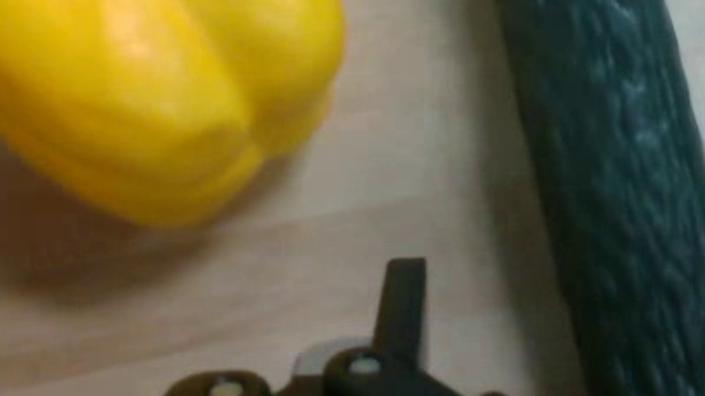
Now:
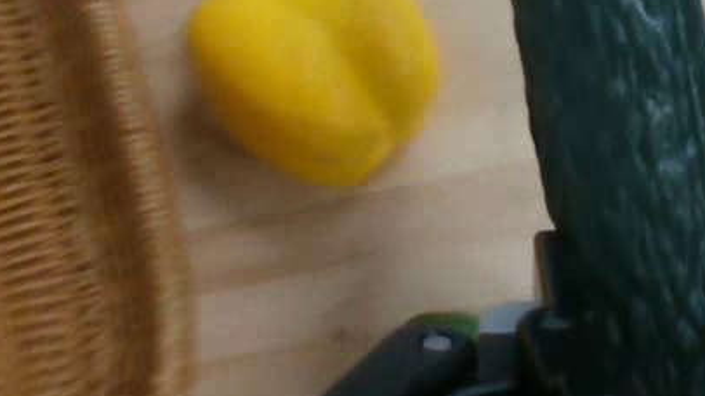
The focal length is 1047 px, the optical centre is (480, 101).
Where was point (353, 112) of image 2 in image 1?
[187, 94]
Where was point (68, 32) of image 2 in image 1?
out of view
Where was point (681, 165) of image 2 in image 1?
moved
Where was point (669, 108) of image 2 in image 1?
moved
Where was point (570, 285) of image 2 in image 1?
on the gripper
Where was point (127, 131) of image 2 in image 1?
out of view
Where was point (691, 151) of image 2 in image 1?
moved
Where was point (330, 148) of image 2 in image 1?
[150, 158]
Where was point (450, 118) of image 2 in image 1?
[361, 121]
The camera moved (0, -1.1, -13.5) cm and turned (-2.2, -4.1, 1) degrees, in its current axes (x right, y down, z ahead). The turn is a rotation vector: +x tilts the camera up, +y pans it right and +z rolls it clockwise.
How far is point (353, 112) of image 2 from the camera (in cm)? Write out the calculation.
Match in image 1: (187, 94)
Lens distortion: small
With the camera's turn undone = (187, 94) rotated by (2.2, 4.1, -1) degrees = (266, 59)
Disparity in x = 266 − 353 = -87 px
Pixels from centre = 266 − 480 = -214 px
Depth = (focal length × move right − pixels from centre × move ahead) / disparity = (1047 × 0 − (-214) × (-13.5)) / (-87) = (0 − 2889) / (-87) = -2889 / (-87) = 33.2 cm
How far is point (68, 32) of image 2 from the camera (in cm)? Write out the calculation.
Match in image 1: out of view, so can't triangulate
Estimated depth ≈ 38.4 cm
